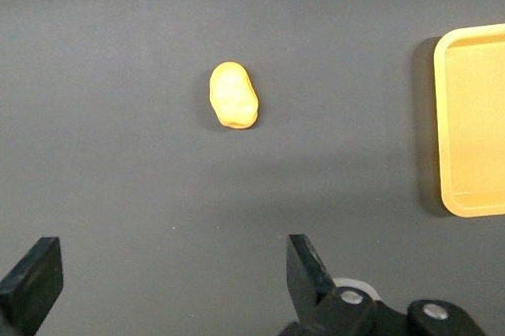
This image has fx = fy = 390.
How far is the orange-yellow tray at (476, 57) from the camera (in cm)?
54.5
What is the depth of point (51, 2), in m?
0.569
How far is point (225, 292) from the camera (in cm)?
60.4
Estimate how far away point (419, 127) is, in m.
0.564
